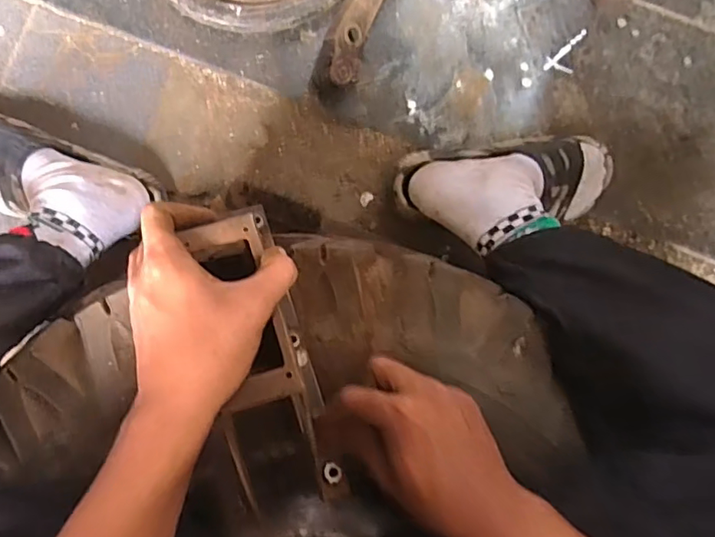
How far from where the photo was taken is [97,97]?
1.995 feet

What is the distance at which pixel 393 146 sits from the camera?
697 mm

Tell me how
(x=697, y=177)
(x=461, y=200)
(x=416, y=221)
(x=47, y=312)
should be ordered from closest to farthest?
(x=47, y=312) < (x=461, y=200) < (x=416, y=221) < (x=697, y=177)

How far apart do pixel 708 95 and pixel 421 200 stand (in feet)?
1.37

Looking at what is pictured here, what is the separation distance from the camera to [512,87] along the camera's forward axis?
2.375 feet

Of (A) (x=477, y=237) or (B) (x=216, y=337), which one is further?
(A) (x=477, y=237)

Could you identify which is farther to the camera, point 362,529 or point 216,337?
point 362,529

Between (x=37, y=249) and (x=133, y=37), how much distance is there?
0.32 metres

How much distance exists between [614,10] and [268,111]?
459 mm

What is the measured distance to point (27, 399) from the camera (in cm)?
42.7

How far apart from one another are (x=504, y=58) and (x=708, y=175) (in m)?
0.28

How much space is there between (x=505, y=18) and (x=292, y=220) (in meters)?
0.38

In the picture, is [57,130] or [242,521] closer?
[242,521]

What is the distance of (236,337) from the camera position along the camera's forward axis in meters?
0.31

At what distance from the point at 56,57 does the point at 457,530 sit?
636mm

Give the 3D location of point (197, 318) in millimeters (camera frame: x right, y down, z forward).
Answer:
(-92, 28, 302)

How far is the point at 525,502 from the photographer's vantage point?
40.2 cm

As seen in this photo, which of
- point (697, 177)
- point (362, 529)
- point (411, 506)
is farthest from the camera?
point (697, 177)

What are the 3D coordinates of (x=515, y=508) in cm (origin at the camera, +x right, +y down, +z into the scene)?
(9.4, 15.0, 39.7)

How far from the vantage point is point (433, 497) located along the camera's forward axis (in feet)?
1.29

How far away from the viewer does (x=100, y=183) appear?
20.80 inches

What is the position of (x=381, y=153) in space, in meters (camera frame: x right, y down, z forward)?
(0.024, -0.146, 0.695)

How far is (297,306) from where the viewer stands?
48.0 centimetres
